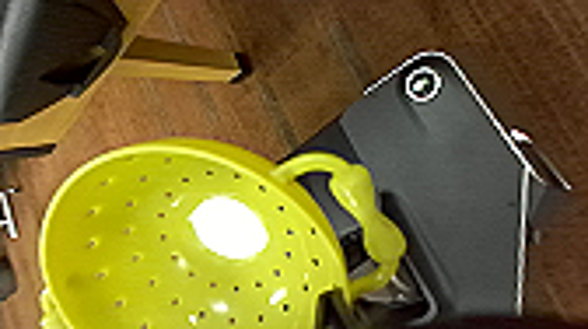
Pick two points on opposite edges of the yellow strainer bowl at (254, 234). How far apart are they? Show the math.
True span: about 16.2 cm
Edges: (43, 234), (397, 234)
Apparent span = 397 - 43 = 354 px
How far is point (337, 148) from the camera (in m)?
0.70
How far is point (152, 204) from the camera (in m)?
0.16
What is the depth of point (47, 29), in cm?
26.7
